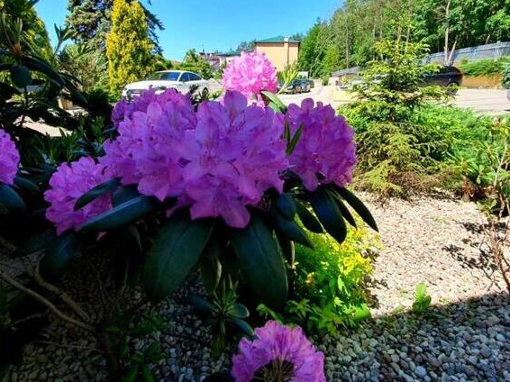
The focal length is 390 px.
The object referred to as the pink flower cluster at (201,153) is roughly 210mm long.
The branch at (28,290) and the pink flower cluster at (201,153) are 478mm apart.
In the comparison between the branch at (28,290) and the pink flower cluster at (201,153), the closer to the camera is the pink flower cluster.
